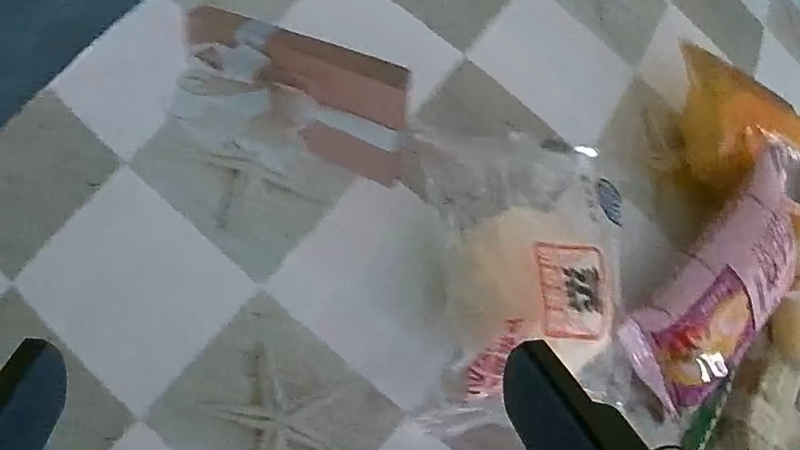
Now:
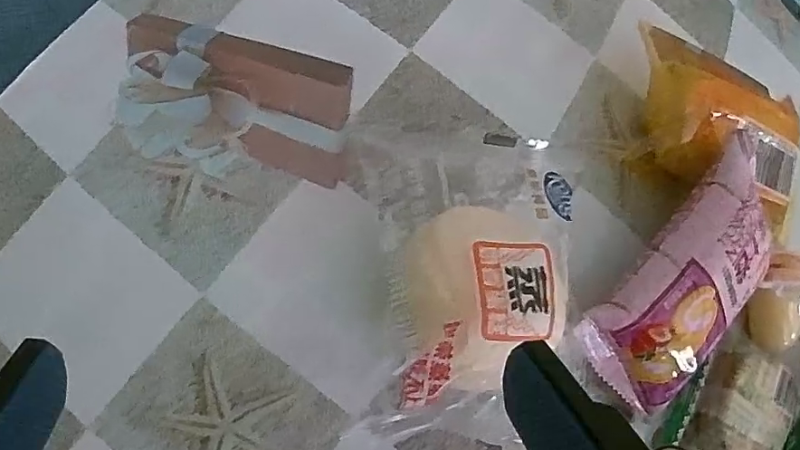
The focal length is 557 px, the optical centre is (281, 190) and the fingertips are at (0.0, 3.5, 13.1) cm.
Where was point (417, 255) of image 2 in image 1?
[477, 253]
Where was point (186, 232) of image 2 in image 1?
[245, 224]
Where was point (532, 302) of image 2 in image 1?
[587, 302]
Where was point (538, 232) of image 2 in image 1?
[591, 235]
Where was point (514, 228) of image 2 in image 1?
[569, 231]
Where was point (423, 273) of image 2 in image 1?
[484, 271]
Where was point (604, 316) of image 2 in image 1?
[646, 318]
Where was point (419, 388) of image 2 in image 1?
[480, 382]
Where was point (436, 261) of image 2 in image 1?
[497, 259]
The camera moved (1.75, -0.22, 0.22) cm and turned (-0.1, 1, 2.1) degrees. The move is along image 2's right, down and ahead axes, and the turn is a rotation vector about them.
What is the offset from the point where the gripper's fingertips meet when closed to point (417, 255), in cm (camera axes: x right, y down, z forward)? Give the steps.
Same point in image 1: (477, 253)
Lens distortion: too large to triangulate
Estimated depth: about 15.5 cm
Right of the camera = (x - centre x) * depth / focal length = (417 - 281) * 15.5 / 557 = 3.8 cm
Down from the camera = (y - centre y) * depth / focal length = (255 - 190) * 15.5 / 557 = 1.8 cm
Offset = (right, down, depth) - fingertips = (3.8, 1.8, 15.5) - (0.0, 3.5, 13.1) = (3.8, -1.7, 2.4) cm
Between the fingers? no
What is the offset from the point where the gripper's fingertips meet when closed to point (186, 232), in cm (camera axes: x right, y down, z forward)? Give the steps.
Same point in image 1: (245, 224)
Lens distortion: small
With the camera's turn undone = (245, 224) rotated by (0.1, -1, -2.1) degrees = (236, 225)
Parallax in x = 236 - 186 = 50 px
Pixels from centre = 236 - 281 = -45 px
Depth = (focal length * move right - pixels from centre * move ahead) / parallax = (557 * 1.75 - (-45) * 0.22) / 50 = (974.75 - (-9.9)) / 50 = 984.65 / 50 = 19.7 cm
Right of the camera = (x - centre x) * depth / focal length = (186 - 281) * 19.7 / 557 = -3.4 cm
Down from the camera = (y - centre y) * depth / focal length = (232 - 190) * 19.7 / 557 = 1.5 cm
Offset = (right, down, depth) - fingertips = (-3.4, 1.5, 19.7) - (0.0, 3.5, 13.1) = (-3.4, -2.0, 6.6) cm
Between the fingers? no
